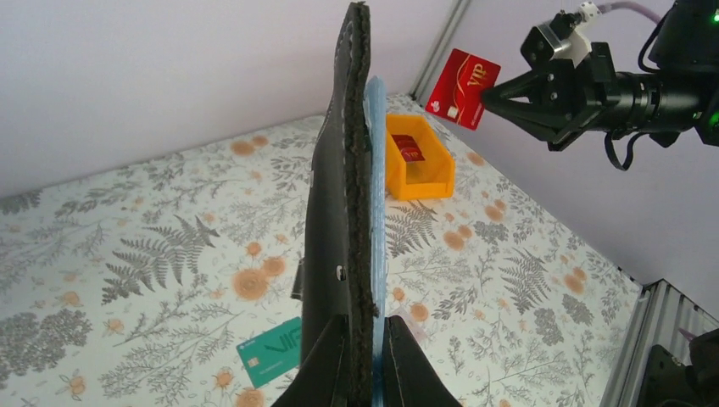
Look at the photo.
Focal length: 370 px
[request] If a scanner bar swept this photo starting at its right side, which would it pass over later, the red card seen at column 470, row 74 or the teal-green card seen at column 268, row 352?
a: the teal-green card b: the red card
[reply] a
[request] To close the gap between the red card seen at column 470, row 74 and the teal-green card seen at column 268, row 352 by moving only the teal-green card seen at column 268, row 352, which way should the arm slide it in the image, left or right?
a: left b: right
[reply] b
